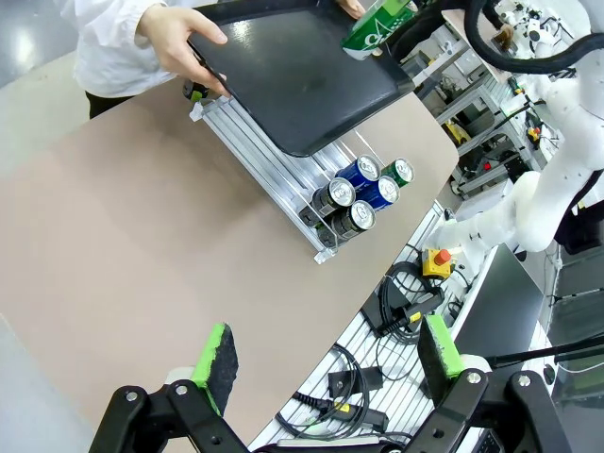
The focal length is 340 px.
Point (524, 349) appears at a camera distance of 988 mm.
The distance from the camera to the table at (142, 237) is 503 mm.
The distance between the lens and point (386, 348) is 831 mm.
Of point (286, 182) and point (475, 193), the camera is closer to point (286, 182).
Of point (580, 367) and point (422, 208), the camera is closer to point (422, 208).
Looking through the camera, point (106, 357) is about 420 mm away.
